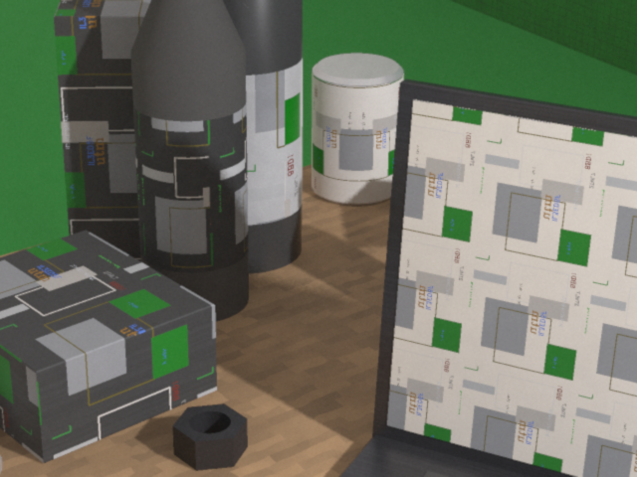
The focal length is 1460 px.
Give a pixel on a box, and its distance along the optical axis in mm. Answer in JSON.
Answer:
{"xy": [71, 341], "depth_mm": 863}

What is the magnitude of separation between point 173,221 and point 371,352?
6.29 inches

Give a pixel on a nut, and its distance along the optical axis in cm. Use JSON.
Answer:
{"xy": [210, 436], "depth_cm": 84.8}

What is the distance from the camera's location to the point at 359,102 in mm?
1156

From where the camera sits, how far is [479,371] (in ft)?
2.702

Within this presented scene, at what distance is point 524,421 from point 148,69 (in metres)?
0.333

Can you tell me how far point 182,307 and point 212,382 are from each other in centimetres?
5.7

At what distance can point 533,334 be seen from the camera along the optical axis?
0.802 m

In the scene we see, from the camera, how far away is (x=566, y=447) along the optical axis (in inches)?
32.00

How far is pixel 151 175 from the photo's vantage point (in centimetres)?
97.6

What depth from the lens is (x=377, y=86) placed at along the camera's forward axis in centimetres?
115.3

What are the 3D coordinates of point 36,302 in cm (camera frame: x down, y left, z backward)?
(4.0, 17.5, -90.7)

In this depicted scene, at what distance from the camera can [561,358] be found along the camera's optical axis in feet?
2.621

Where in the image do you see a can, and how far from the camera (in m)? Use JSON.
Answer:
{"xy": [354, 128], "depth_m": 1.165}

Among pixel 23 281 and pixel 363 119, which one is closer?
pixel 23 281

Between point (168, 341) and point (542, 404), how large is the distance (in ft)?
0.761

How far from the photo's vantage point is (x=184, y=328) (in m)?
0.896

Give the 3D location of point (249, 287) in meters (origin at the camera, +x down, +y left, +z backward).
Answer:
(0.036, 0.050, -1.065)

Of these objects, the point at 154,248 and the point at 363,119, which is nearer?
the point at 154,248
